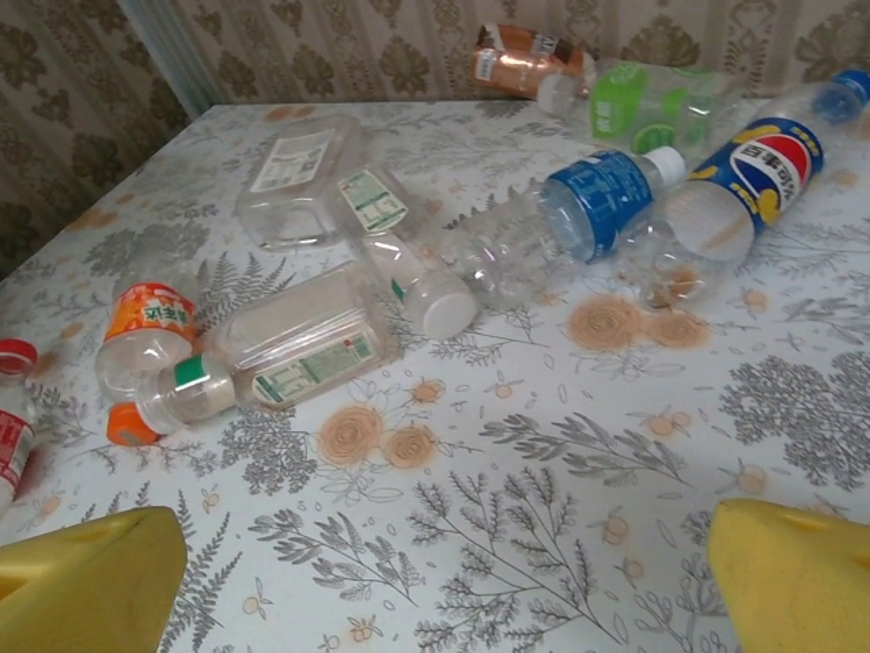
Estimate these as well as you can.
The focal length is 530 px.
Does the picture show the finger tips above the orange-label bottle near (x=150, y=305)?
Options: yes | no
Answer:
no
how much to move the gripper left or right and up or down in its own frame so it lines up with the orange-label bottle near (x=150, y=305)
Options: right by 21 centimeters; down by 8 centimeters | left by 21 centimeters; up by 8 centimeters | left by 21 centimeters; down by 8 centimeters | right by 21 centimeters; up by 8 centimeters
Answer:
left by 21 centimeters; down by 8 centimeters
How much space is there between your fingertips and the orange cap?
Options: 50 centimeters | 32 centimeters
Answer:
32 centimeters
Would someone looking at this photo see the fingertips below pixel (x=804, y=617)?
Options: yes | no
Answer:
no
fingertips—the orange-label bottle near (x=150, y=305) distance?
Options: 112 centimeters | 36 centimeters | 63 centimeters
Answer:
36 centimeters
